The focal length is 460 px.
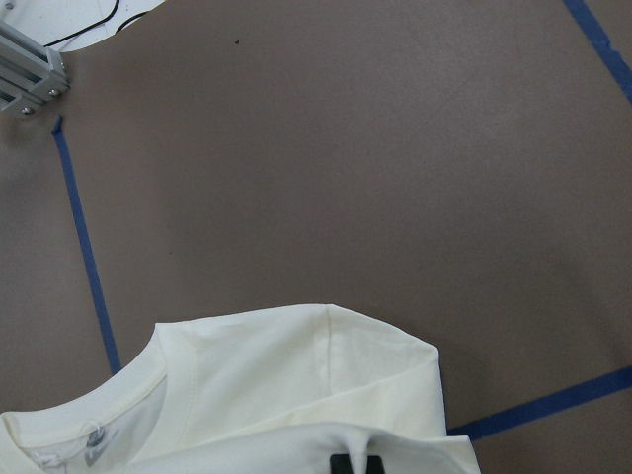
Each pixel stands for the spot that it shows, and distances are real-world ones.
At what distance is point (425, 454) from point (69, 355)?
0.296 meters

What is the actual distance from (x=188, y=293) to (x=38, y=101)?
0.238 m

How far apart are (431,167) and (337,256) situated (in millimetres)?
85

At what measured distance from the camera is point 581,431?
0.248m

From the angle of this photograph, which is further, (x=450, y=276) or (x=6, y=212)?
(x=6, y=212)

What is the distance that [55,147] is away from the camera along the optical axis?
16.18 inches

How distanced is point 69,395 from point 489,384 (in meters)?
0.313

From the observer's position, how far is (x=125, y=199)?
1.234 ft

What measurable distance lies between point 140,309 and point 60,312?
0.080 metres

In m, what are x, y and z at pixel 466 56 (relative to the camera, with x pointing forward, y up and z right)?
(0.305, 0.119, 0.100)

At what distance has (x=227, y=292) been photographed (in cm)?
33.1

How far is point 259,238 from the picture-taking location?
331 mm

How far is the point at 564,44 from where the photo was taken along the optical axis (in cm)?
28.6

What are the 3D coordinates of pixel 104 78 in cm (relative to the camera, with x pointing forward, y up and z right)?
(40.6, 14.0, -19.0)

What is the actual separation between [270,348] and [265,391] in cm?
2.8

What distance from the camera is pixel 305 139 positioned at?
0.333m

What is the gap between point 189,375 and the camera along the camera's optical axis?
0.326 m

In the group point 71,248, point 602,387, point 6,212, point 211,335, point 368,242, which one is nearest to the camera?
point 602,387

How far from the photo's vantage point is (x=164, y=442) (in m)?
0.322

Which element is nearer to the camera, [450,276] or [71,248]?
[450,276]

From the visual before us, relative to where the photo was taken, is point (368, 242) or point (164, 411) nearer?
point (368, 242)

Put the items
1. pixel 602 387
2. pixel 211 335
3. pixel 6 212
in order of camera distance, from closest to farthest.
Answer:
1. pixel 602 387
2. pixel 211 335
3. pixel 6 212

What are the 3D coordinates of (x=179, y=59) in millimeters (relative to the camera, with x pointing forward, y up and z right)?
(384, 148, -116)
